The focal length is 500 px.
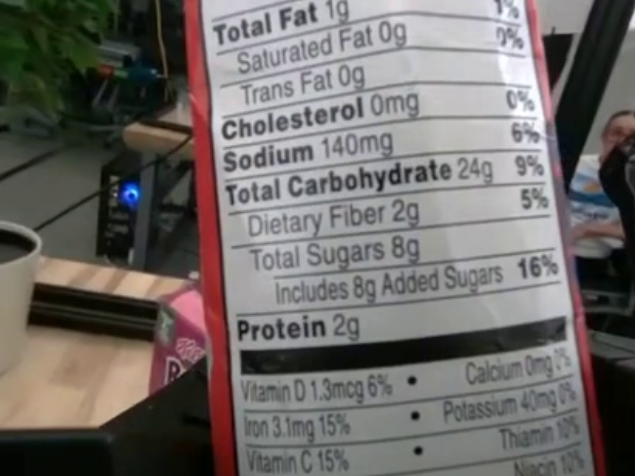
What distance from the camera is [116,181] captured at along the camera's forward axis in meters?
2.404

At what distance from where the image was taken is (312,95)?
0.061m

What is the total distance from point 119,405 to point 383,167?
0.596 meters

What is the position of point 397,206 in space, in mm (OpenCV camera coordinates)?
(9, -4, 58)

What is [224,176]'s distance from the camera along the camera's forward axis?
0.064 metres

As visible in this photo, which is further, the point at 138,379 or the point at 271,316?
the point at 138,379

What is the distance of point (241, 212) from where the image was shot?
63 mm

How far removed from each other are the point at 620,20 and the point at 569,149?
0.474ft

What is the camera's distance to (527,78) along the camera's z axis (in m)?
0.063

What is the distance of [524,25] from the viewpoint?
0.064m

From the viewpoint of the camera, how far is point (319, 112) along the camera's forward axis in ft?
0.199

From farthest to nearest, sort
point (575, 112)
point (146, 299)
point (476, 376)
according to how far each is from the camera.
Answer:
point (146, 299) > point (575, 112) > point (476, 376)

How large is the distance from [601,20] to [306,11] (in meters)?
0.608

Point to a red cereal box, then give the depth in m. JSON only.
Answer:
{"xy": [391, 238], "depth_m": 0.058}

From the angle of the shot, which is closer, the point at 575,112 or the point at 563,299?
the point at 563,299

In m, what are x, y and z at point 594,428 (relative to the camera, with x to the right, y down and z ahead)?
(0.034, 0.024, 0.060)

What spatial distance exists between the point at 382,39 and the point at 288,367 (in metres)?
0.040

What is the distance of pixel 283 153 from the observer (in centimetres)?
6.2
